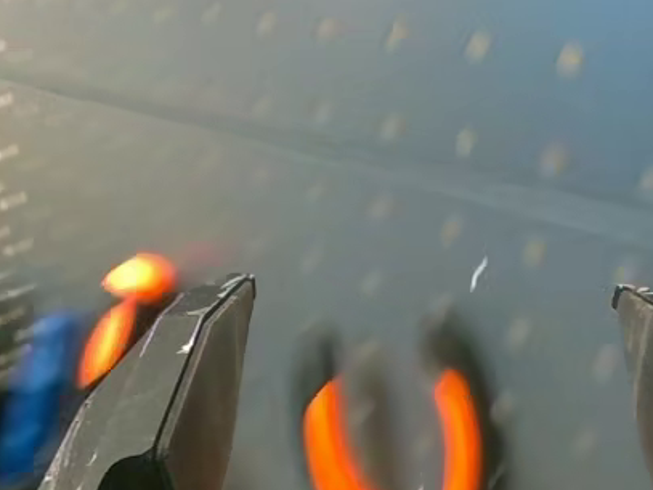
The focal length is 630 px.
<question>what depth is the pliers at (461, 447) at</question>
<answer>184 mm</answer>
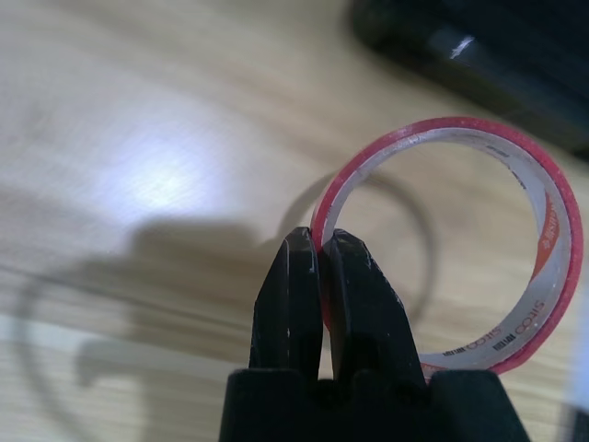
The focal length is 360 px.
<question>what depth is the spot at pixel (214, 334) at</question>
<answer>166 mm</answer>
